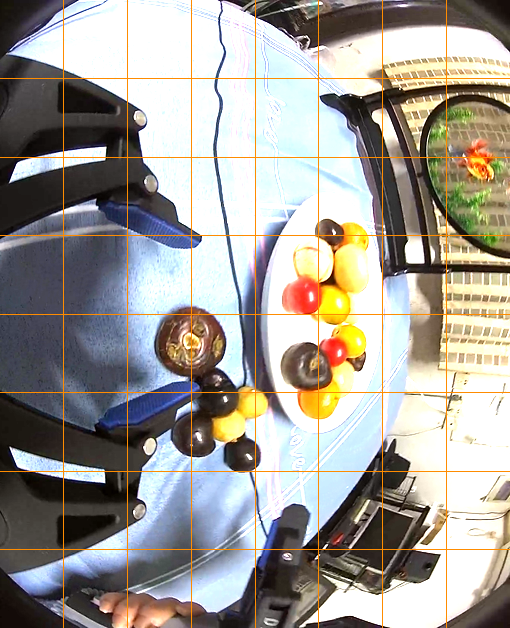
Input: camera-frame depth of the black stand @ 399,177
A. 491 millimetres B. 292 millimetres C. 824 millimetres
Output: C. 824 millimetres
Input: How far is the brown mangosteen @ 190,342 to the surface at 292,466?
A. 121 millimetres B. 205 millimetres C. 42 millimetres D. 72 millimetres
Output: B. 205 millimetres
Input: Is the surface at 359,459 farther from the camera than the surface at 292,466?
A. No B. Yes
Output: B. Yes
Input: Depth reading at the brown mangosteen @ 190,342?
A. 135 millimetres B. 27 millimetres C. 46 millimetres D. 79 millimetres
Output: A. 135 millimetres
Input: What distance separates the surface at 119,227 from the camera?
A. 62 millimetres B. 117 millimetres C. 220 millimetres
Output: B. 117 millimetres
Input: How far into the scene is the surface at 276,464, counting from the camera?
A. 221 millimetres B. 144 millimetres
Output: A. 221 millimetres
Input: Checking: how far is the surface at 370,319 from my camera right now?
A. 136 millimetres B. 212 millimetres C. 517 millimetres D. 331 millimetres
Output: D. 331 millimetres
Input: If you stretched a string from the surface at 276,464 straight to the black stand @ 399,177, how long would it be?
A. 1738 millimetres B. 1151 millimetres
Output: B. 1151 millimetres
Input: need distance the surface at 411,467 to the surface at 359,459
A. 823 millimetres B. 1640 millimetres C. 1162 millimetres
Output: C. 1162 millimetres
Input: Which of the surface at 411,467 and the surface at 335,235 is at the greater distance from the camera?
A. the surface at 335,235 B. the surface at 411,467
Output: B. the surface at 411,467
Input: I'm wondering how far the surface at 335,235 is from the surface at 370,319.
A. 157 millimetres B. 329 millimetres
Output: A. 157 millimetres
